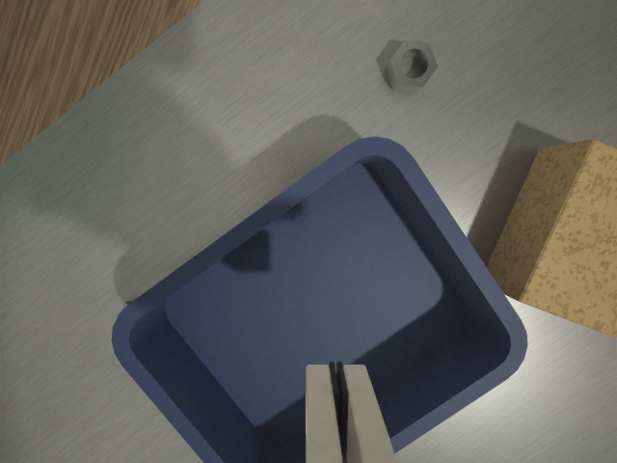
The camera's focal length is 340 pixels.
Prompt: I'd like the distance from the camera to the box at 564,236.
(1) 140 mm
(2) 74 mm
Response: 1

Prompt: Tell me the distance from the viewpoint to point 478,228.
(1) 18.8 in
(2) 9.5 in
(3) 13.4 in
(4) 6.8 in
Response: 4

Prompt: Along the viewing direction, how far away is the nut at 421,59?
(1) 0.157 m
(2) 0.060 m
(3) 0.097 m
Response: 1

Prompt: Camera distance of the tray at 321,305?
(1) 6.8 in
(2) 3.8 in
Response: 1

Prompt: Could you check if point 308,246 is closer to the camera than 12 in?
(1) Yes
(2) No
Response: 1

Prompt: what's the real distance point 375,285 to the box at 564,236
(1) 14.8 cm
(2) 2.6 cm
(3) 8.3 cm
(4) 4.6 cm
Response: 3

